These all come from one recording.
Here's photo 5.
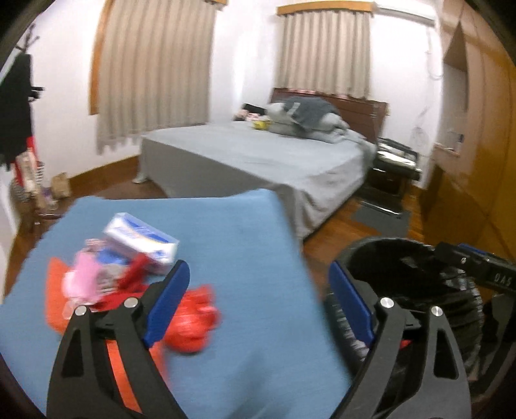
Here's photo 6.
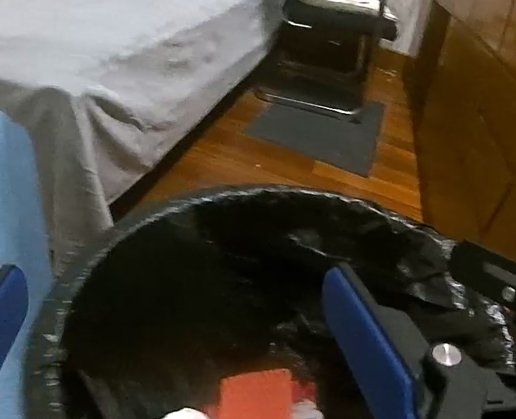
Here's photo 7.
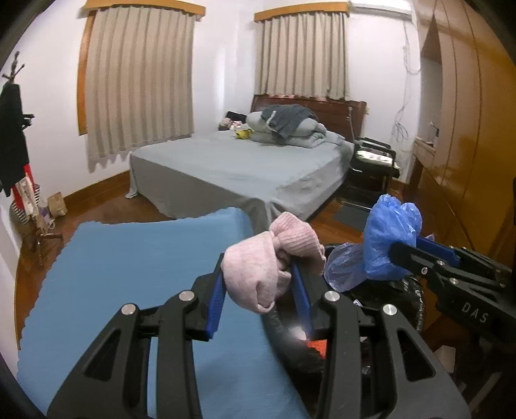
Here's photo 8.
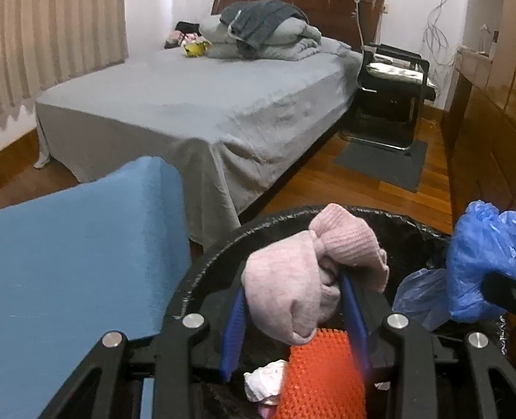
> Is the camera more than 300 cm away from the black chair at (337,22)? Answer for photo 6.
No.
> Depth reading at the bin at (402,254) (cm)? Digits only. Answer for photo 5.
33.6
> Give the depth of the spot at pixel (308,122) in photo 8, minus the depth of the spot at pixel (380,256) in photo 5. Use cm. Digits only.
88.1
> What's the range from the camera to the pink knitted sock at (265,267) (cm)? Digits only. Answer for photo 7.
9.2
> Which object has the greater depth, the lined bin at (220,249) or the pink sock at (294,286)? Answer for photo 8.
lined bin
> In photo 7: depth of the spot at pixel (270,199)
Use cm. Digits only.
85.7
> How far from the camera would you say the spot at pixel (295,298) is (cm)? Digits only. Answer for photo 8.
9.4
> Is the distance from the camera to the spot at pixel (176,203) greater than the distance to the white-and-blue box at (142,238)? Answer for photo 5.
Yes.
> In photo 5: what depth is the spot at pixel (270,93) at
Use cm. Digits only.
282.2
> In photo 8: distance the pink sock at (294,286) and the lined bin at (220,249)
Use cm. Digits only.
20.2
